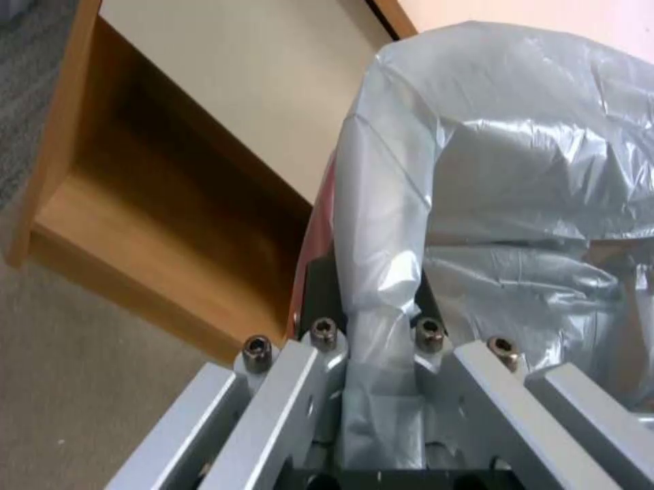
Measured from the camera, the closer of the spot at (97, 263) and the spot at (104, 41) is the spot at (104, 41).
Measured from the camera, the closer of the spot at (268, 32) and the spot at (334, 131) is the spot at (268, 32).
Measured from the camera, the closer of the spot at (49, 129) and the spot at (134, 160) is the spot at (49, 129).
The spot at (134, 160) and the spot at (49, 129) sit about 189 mm from each other.
